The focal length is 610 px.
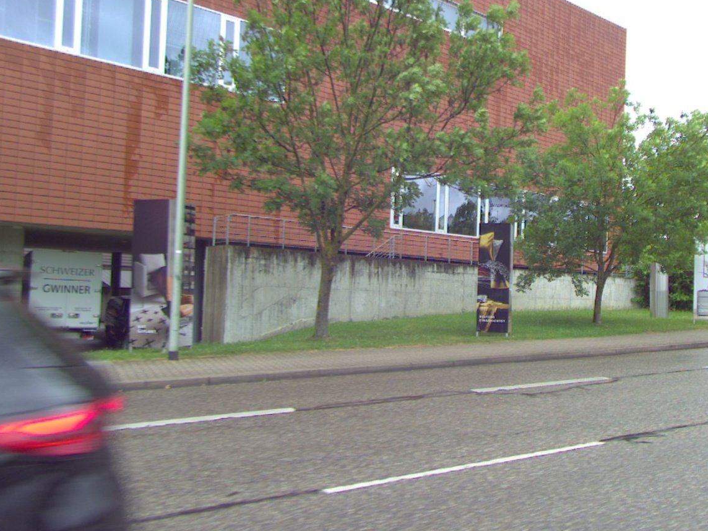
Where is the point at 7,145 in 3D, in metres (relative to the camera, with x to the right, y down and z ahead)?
(-9.93, -3.30, 18.36)

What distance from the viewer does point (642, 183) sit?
16.7 meters

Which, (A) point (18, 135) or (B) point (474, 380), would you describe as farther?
(A) point (18, 135)

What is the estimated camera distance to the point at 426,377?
33.8 feet

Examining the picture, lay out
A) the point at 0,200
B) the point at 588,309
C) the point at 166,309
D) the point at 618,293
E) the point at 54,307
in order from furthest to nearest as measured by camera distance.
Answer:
the point at 618,293 > the point at 588,309 > the point at 0,200 > the point at 166,309 > the point at 54,307

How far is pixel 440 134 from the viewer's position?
1223 centimetres

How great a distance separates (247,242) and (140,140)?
6.14m

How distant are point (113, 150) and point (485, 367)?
554 inches

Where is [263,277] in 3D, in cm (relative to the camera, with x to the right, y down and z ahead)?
(-299, 40, 2061)

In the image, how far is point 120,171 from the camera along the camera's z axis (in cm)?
2000

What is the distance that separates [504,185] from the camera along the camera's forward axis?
1419 centimetres

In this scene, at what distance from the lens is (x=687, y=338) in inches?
648

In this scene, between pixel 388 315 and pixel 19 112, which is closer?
pixel 19 112

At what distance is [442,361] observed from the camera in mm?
12558

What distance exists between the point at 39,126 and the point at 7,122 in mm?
793

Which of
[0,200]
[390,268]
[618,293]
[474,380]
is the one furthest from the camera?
[618,293]

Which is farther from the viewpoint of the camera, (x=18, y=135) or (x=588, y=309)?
(x=588, y=309)

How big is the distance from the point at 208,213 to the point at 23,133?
19.1 feet

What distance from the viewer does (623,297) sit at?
103 ft

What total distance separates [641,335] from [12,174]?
18623 mm

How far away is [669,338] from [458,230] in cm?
1267

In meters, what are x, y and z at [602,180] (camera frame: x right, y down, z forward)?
(7.29, -2.41, 17.45)

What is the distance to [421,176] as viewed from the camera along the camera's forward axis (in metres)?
14.4
